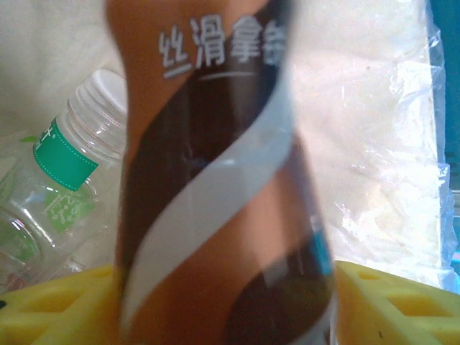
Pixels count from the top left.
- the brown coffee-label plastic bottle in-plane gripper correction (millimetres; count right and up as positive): [-2, +25]
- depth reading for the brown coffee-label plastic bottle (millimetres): 64
